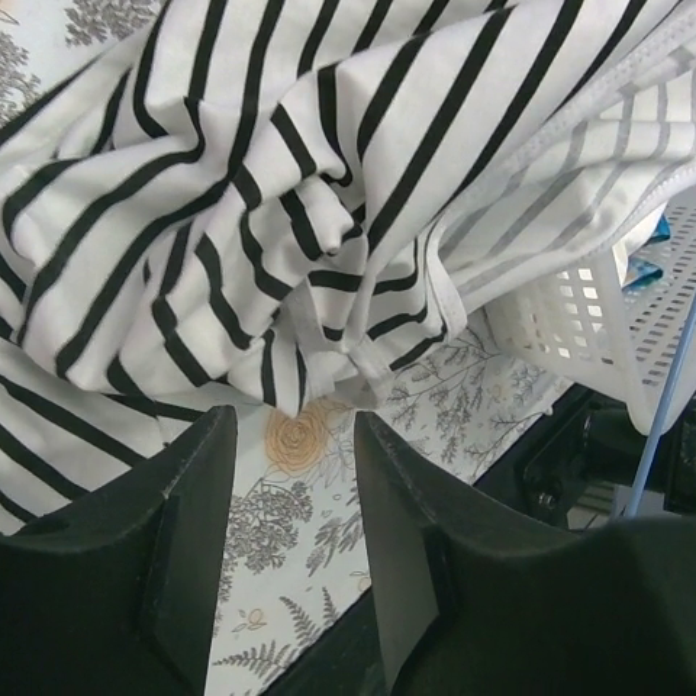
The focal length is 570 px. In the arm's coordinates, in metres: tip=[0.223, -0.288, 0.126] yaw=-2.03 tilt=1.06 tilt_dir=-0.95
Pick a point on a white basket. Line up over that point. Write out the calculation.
White basket: at (569, 322)
Where the gripper would land: (161, 401)
Error right in the image ≈ 0.206 m
Error up in the image ≈ 0.035 m
Image right, in the arm's axes = (cos(yaw), sin(yaw)) = (cos(-2.03), sin(-2.03)) = (-0.443, -0.896)
Image up, in the arm's axes = (-sin(yaw), cos(yaw)) = (0.896, -0.443)
Move = error right × image right + error up × image up = 0.206 × (-0.443, -0.896) + 0.035 × (0.896, -0.443) = (-0.060, -0.200) m
New position = tip + move = (0.223, -0.288) + (-0.060, -0.200) = (0.163, -0.488) m
Length of the move = √((-0.060)² + (-0.200)²) = 0.209 m
Lined up already (within 0.02 m)? 0.209 ≥ 0.02, so no
